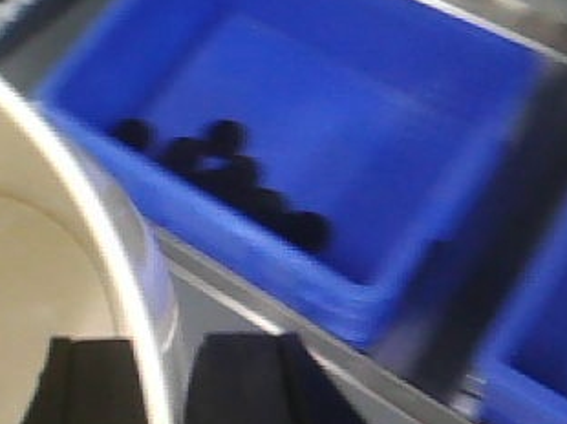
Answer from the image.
Query: What's the depth to the point at x=139, y=88?
Result: ~1.063 m
Query: Looking at this photo, is the point at x=397, y=174 farther from the camera than the point at x=333, y=6?
Result: yes
Query: Compared with the point at x=454, y=50, is the point at x=403, y=123 closer to the camera?
Result: no
